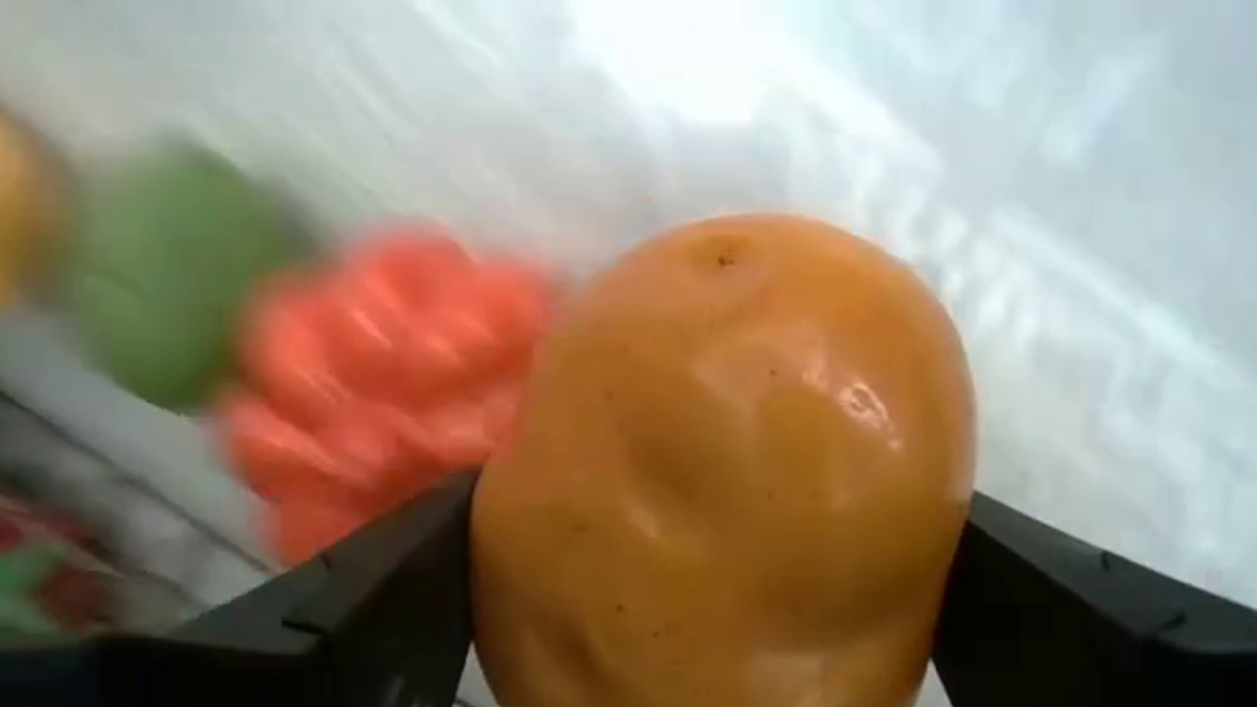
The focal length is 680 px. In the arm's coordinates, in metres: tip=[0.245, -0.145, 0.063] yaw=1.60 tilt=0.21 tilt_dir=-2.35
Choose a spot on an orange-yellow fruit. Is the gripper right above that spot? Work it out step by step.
Orange-yellow fruit: at (722, 483)
Spot straight below the gripper: (689, 495)
Offset right in the image ≈ 0.005 m
Offset up in the image ≈ 0.016 m
Image right, in the arm's axes = (cos(yaw), sin(yaw)) = (cos(1.60), sin(1.60)) = (-0.029, 1.000)
Image up, in the arm's axes = (-sin(yaw), cos(yaw)) = (-1.000, -0.029)
Move = offset right · image right + offset up · image up = 0.005 · (-0.029, 1.000) + 0.016 · (-1.000, -0.029) = (-0.016, 0.005) m
Target = tip + move = (0.245, -0.145) + (-0.016, 0.005) = (0.229, -0.140) m
Length of the move = √((-0.016)² + 0.005²) = 0.017 m
Lined up (within 0.02 m)? 0.017 < 0.02, so yes
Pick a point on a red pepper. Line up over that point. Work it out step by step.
Red pepper: at (366, 399)
Spot straight below the gripper: (689, 495)
Offset right in the image ≈ -0.066 m
Offset up in the image ≈ 0.009 m
Image right, in the arm's axes = (cos(yaw), sin(yaw)) = (cos(1.60), sin(1.60)) = (-0.029, 1.000)
Image up, in the arm's axes = (-sin(yaw), cos(yaw)) = (-1.000, -0.029)
Move = offset right · image right + offset up · image up = -0.066 · (-0.029, 1.000) + 0.009 · (-1.000, -0.029) = (-0.007, -0.066) m
Target = tip + move = (0.245, -0.145) + (-0.007, -0.066) = (0.238, -0.211) m
Length of the move = √((-0.007)² + (-0.066)²) = 0.066 m
Already lined up (within 0.02 m)? 0.066 ≥ 0.02, so no
